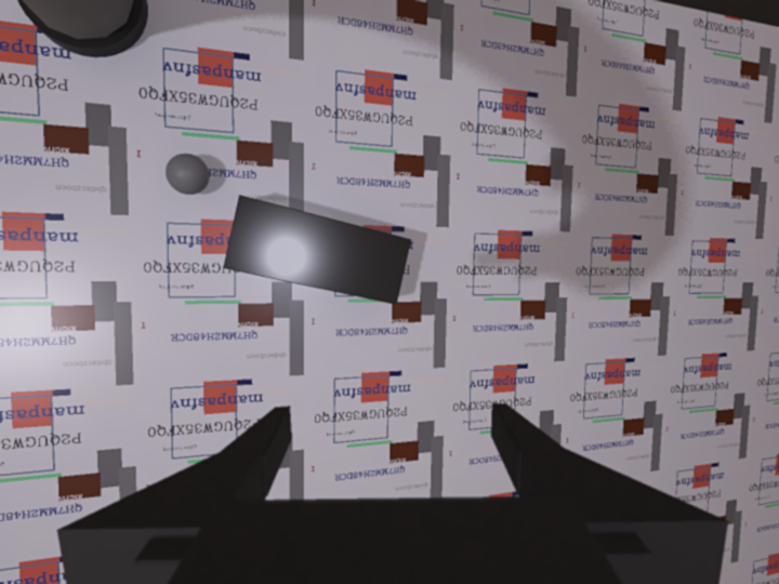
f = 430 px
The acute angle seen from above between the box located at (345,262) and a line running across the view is 13°.
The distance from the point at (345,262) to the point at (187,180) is 14.7 cm.
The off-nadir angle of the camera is 16°.
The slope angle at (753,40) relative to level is 0°.
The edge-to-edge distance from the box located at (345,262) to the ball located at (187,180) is 3.0 cm.
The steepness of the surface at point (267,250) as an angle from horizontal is 0°.
